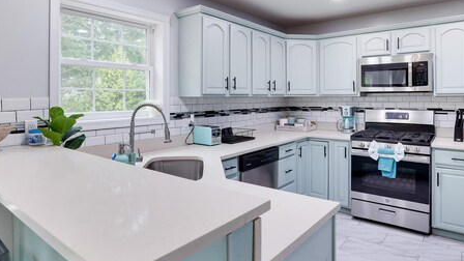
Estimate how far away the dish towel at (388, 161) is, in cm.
329.0
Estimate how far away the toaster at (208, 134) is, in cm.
308.0
